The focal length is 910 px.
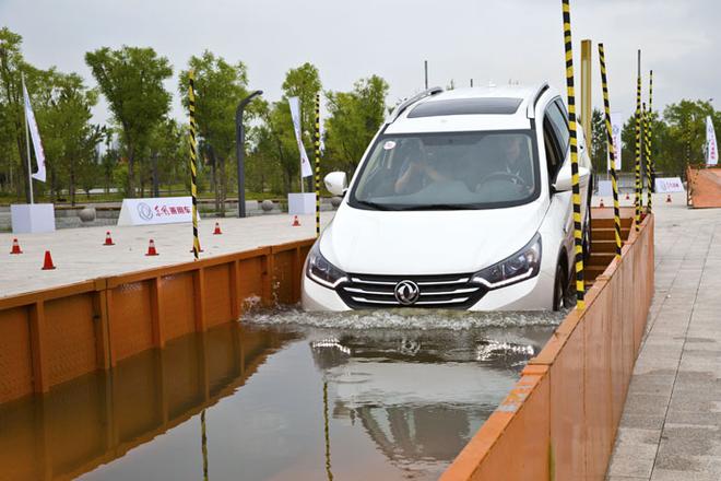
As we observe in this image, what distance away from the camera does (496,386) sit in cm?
624

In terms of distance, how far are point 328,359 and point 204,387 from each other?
3.64 feet

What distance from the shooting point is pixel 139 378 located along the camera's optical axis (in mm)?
6617

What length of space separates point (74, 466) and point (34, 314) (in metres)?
1.29

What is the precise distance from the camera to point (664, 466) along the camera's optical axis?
17.4 ft

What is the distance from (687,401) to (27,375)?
4671 millimetres

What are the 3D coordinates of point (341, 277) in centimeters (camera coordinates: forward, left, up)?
(810, 17, -33)

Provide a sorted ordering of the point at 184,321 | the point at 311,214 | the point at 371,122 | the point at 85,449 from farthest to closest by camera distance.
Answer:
the point at 371,122
the point at 311,214
the point at 184,321
the point at 85,449

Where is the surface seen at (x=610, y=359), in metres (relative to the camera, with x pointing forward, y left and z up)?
(5.62, -1.55, -0.74)

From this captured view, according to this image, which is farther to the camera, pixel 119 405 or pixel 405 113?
pixel 405 113

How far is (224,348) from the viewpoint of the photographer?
7789 millimetres

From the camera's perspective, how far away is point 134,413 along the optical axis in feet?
19.3

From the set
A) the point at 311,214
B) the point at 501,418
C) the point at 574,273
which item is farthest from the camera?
the point at 311,214

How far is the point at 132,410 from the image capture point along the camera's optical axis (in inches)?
235

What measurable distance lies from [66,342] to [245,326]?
102 inches

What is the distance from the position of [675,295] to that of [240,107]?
3056 centimetres

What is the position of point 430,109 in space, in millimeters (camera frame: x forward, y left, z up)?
(10336, -804, 1490)

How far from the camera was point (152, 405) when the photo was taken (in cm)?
611

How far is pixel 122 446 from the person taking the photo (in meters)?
5.22

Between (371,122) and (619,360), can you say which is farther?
(371,122)

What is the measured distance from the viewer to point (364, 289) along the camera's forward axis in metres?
7.96

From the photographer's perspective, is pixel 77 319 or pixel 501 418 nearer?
pixel 501 418

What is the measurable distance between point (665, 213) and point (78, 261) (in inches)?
906
